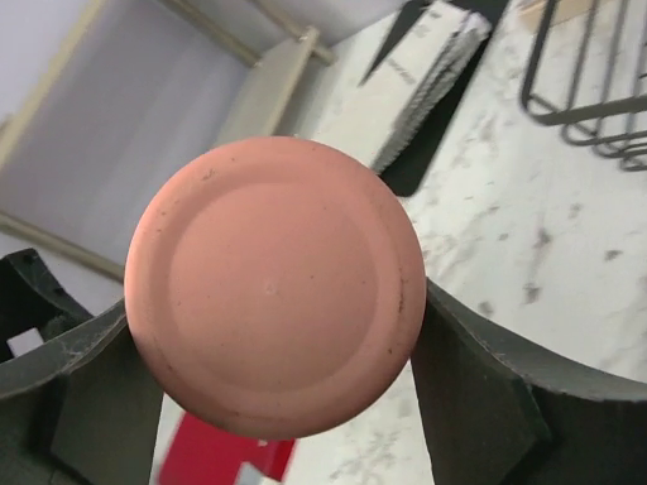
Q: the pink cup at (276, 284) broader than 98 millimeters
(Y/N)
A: N
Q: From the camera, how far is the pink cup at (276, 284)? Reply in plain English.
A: The depth of the pink cup at (276, 284) is 0.096 meters.
